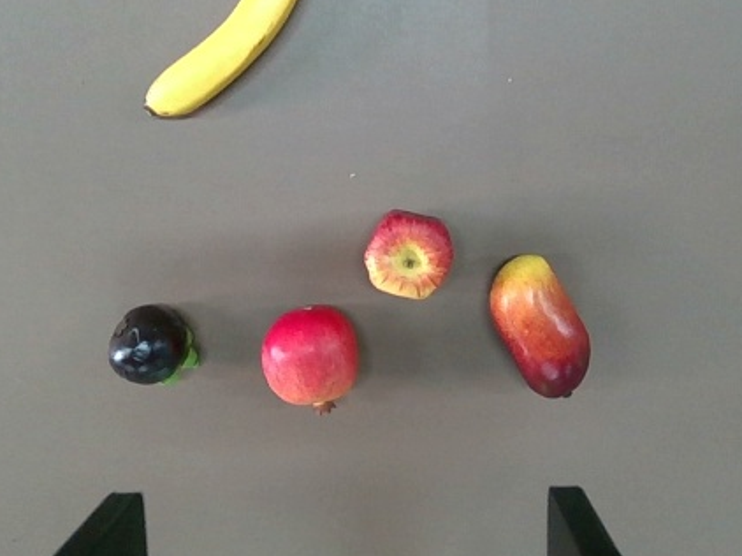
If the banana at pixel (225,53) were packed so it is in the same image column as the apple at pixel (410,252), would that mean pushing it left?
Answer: no
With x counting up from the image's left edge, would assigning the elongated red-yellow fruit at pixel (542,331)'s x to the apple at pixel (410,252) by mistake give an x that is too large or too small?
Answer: too large
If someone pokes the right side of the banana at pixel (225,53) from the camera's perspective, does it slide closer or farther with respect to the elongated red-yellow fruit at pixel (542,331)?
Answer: farther
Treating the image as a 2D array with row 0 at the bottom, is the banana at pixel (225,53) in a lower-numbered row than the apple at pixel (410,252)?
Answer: no
